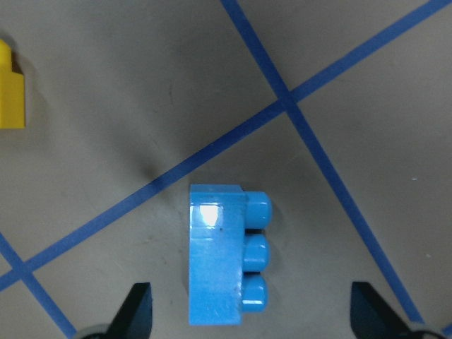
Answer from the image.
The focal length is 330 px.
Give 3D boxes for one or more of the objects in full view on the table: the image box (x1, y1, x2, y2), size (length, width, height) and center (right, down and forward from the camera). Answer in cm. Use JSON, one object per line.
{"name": "blue toy brick", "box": [189, 185, 272, 325], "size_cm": [9.7, 5.5, 3.3], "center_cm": [0.2, 5.8, 23.8]}

